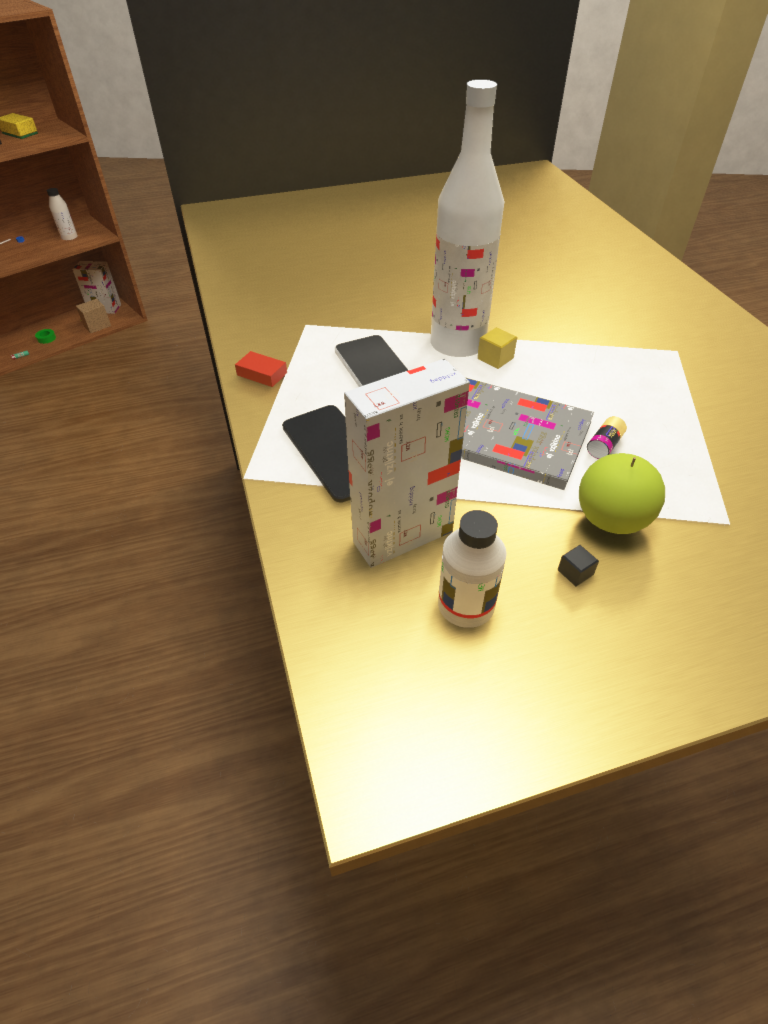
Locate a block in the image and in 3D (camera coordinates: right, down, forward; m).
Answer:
(578,565), at (0.178, 0.049, 0.588)

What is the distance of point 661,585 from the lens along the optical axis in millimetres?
602

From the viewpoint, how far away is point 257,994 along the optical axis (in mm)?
939

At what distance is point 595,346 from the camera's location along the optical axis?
2.847 ft

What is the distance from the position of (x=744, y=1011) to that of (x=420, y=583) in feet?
2.858

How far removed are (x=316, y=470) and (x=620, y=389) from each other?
39.9cm

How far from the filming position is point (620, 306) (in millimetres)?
942

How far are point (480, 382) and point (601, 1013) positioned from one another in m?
0.910

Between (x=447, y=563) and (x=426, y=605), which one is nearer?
(x=447, y=563)

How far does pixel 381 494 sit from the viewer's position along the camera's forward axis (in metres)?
0.550

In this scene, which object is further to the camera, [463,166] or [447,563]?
[463,166]

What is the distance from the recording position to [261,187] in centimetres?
121.4

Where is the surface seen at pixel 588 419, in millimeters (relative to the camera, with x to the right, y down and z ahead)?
(235, -107, 740)

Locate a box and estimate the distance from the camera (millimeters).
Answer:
(405, 458), 535 millimeters

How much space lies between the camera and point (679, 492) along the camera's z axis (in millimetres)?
681

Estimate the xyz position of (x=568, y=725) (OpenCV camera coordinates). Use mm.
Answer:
(146, 169, 510)

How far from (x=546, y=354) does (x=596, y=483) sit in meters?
0.309

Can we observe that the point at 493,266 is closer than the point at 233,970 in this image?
Yes

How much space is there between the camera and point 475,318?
0.813m
